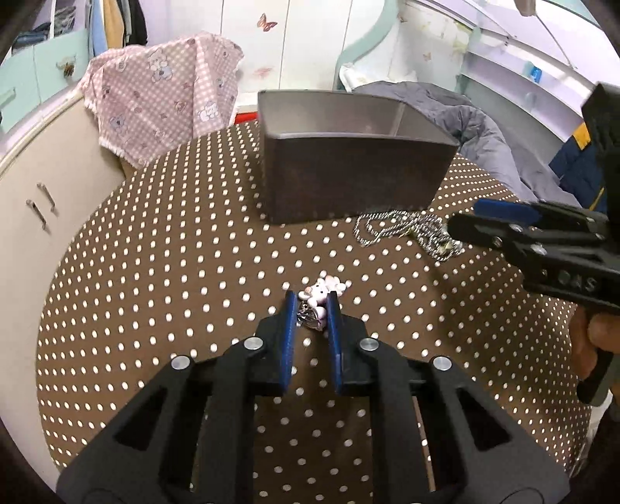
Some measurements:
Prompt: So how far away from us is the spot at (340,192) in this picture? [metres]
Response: It's 0.155 m away.

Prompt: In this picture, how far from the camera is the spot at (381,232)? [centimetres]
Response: Maybe 17.0 cm.

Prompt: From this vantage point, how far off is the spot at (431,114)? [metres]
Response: Somewhere near 0.968 m.

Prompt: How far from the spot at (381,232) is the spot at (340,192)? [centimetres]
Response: About 4.4 cm apart.

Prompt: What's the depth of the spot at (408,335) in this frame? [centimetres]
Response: Close to 12.1 cm.

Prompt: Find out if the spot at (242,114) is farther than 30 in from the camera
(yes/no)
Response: yes

